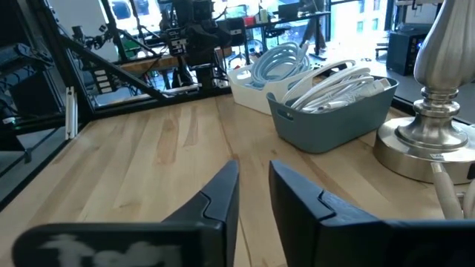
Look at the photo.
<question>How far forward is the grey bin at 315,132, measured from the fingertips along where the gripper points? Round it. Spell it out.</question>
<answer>Twenty-four centimetres</answer>
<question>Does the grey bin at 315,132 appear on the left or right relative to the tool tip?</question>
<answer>Right</answer>
